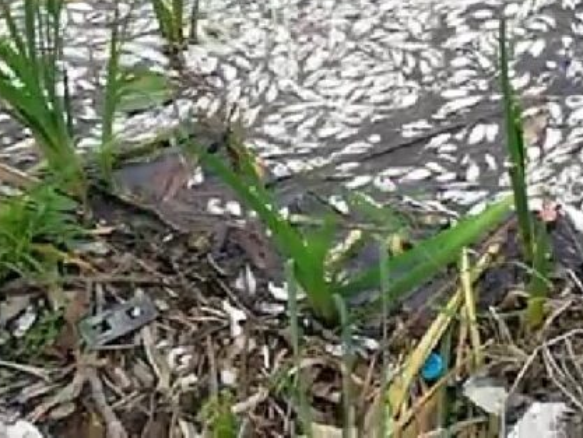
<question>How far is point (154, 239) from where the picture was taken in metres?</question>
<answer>3.12 m</answer>
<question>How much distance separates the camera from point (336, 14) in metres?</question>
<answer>3.53 m</answer>
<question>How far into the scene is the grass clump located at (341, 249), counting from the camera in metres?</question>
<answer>3.12 m</answer>
